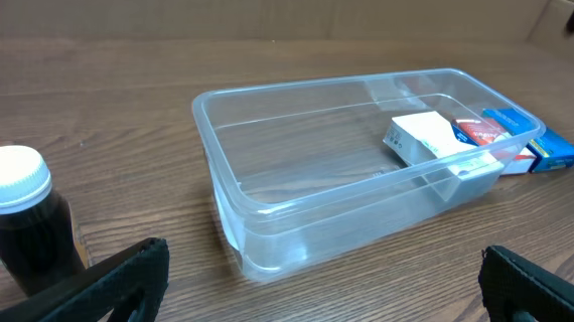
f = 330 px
Question: right or left: to end up in the horizontal centre of the frame, which way does the blue box at column 558, row 155 move?
Answer: Left

Question: Is the container at column 280, row 209 placed to the left of the hand?
Answer: Yes

Question: The blue box at column 558, row 155 is the target. Does the white cap at column 25, row 176 need to go farther from the camera or closer to it to reach it? Answer with one word.
Answer: Farther

Question: To get to the blue box at column 558, row 155, what vertical direction in the photo does the container at column 280, row 209 need to move in?
Answer: Up

